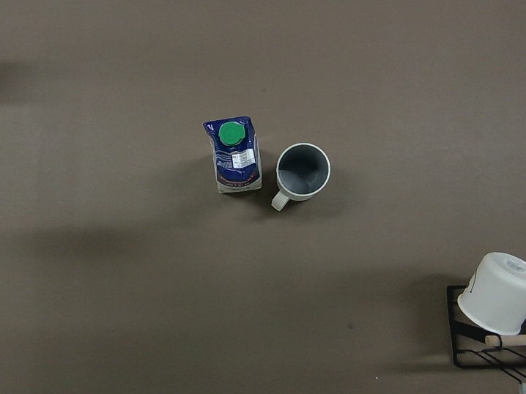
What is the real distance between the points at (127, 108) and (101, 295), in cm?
32.5
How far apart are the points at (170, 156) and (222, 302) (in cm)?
26.5
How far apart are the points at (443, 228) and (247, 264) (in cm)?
33.8
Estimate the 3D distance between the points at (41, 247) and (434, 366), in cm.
68.2
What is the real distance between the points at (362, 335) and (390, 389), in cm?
9.6
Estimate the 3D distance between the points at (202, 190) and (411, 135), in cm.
37.5
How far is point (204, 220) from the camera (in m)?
0.852
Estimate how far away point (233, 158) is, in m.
0.679
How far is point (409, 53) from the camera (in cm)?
88.4
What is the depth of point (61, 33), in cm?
88.6
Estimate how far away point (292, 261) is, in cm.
84.5
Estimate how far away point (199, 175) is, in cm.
86.1
